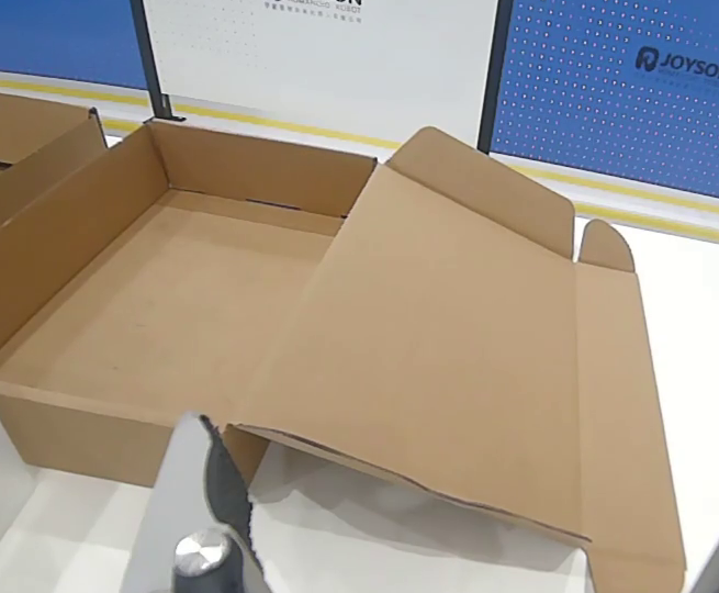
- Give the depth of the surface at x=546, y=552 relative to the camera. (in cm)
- 27.1 cm
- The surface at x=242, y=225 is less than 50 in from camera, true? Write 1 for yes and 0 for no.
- 1
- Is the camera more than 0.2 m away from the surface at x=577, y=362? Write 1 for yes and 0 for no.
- 1
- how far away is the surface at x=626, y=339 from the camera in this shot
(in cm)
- 40.7 cm
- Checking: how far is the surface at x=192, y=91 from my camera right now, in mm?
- 2735 mm
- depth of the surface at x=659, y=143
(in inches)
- 86.6 in
